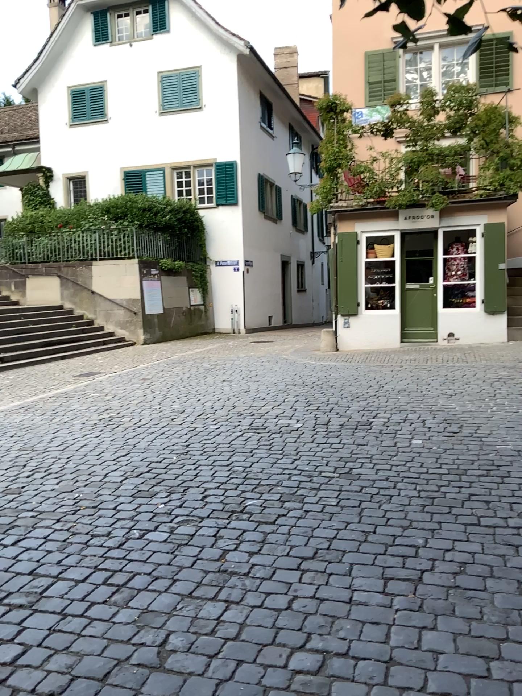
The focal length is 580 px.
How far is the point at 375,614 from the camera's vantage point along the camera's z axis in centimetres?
255

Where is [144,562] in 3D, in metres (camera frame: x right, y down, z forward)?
(-0.64, 1.18, 3.13)

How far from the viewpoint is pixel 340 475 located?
14.2 ft

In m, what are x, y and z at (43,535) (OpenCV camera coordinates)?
(-1.35, 1.17, 3.56)

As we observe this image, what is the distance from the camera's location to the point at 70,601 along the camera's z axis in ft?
9.15

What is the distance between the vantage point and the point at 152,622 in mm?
2574

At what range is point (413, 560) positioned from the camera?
3004 mm

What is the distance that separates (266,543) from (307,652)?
99cm

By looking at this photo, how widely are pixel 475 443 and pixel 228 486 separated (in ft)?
7.17

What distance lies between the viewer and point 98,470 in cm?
470

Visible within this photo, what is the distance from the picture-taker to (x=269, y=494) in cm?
402

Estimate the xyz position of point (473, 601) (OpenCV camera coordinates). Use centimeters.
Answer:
(95, 115, 261)

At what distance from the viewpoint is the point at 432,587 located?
2.74 metres

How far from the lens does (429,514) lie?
3564mm

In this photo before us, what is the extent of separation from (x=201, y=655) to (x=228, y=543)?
98 cm
